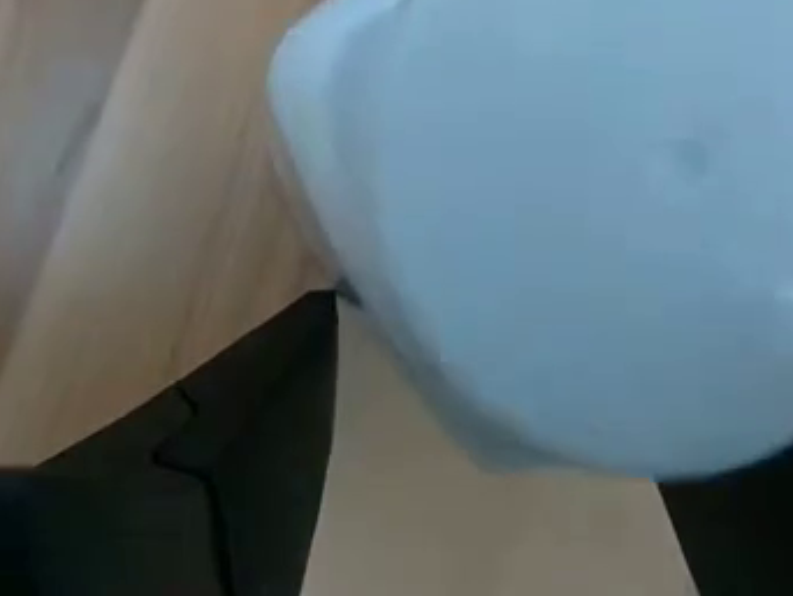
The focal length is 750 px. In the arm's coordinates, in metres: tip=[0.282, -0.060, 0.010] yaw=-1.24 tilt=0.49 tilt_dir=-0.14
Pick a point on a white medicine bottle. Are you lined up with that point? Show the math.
White medicine bottle: pixel (613, 163)
Where the gripper would land: (442, 316)
Error right in the picture ≈ -0.008 m, after correcting for the viewing angle (in raw pixels, the point is right of the landing spot)
Error up in the picture ≈ 0.017 m
Picture right, in the arm's axes = (cos(yaw), sin(yaw)) = (cos(-1.24), sin(-1.24)) = (0.325, -0.946)
Picture up, in the arm's axes = (-sin(yaw), cos(yaw)) = (0.946, 0.325)
Move = error right · picture right + error up · picture up = -0.008 · (0.325, -0.946) + 0.017 · (0.946, 0.325) = (0.013, 0.013) m
Target = tip + move = (0.282, -0.060) + (0.013, 0.013) = (0.295, -0.047) m
Length of the move = √(0.013² + 0.013²) = 0.018 m
Lined up (within 0.02 m)? 0.018 < 0.02, so yes
